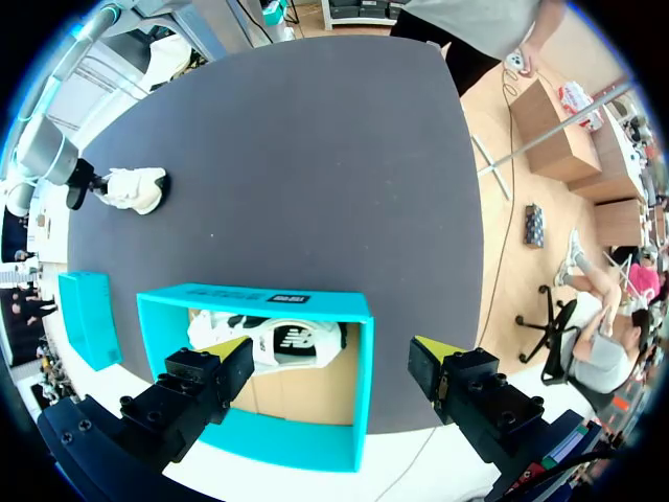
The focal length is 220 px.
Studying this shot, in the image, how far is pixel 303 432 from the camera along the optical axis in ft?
1.115

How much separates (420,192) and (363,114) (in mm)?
189

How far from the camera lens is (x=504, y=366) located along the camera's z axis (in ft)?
3.417

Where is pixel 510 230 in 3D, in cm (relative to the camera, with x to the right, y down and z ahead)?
(108.9, -15.6, 102.8)

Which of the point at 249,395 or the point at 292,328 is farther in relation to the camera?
the point at 249,395

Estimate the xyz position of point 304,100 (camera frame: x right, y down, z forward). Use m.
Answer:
(-0.058, -0.318, 0.371)

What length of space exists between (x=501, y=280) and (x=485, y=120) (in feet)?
3.474

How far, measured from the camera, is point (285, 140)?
375 millimetres

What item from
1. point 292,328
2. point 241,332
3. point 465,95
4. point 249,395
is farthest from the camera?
point 465,95

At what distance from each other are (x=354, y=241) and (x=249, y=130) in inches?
12.39

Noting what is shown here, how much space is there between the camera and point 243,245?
383 millimetres

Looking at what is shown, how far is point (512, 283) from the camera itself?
3.399ft

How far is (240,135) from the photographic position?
1.254 feet

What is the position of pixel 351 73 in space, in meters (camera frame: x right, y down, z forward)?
(0.041, -0.400, 0.363)

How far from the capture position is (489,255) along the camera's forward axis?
104.5cm

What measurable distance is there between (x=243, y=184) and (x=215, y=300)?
227mm

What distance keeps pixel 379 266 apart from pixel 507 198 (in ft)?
4.120

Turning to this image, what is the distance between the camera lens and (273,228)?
378 millimetres

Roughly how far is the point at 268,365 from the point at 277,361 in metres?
0.018

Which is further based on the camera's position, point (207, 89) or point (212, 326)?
point (207, 89)

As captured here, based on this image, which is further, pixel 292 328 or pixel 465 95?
pixel 465 95

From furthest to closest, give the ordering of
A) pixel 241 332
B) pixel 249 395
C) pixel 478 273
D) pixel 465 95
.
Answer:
1. pixel 465 95
2. pixel 249 395
3. pixel 478 273
4. pixel 241 332

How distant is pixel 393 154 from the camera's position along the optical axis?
361 mm
